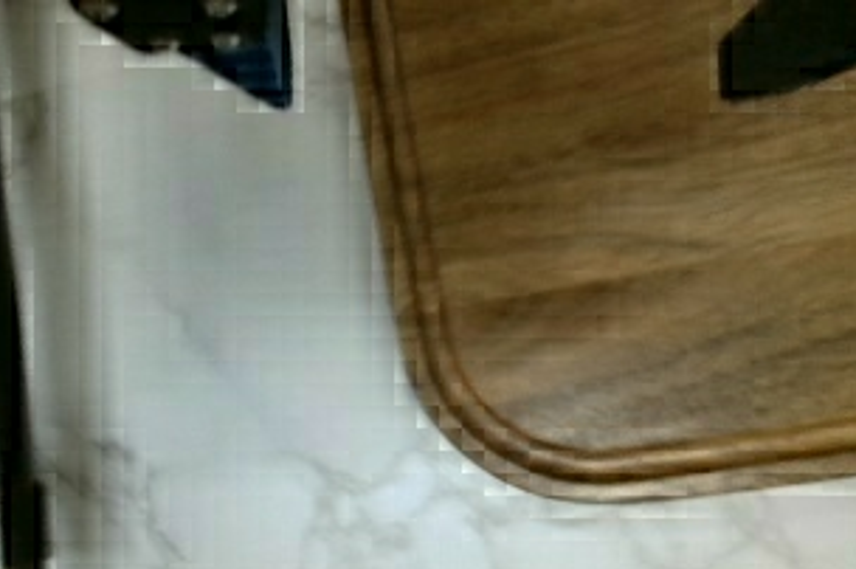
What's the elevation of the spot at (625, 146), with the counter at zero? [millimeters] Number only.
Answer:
15
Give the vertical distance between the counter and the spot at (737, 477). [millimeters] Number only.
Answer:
16
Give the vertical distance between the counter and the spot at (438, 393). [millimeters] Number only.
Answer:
18
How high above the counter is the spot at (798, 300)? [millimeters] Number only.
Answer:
16
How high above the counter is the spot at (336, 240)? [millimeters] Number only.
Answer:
0
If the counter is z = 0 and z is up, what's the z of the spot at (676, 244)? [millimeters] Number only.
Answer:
16
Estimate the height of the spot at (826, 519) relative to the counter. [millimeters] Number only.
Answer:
0
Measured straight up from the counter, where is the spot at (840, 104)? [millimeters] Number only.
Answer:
15
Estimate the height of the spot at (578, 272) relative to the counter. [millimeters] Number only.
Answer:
16
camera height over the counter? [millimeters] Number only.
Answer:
276
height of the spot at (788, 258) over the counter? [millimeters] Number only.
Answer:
16
